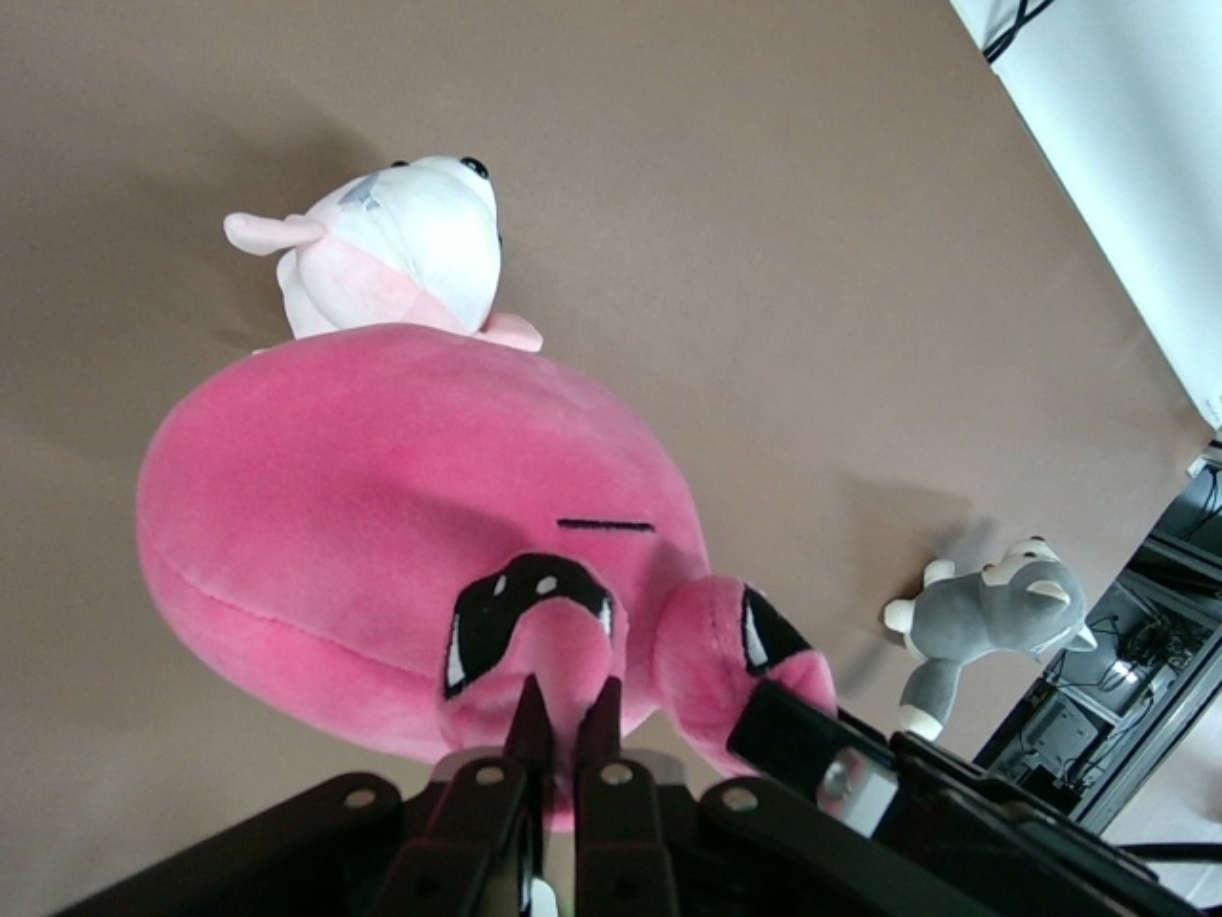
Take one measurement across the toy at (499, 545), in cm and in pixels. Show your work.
Real size: about 15.7 cm
Edges: (138, 534), (705, 552)
Apparent size = sqrt((705 - 138)^2 + (552 - 534)^2) = 567 px
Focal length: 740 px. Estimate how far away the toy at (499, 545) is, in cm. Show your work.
Depth = focal length * real size / apparent size = 740 * 15.7 / 567 = 20.5 cm
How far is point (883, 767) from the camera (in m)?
0.218
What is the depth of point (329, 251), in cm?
34.7
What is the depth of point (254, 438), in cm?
20.3
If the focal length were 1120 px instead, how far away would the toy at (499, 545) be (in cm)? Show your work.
Depth = focal length * real size / apparent size = 1120 * 15.7 / 567 = 31.0 cm
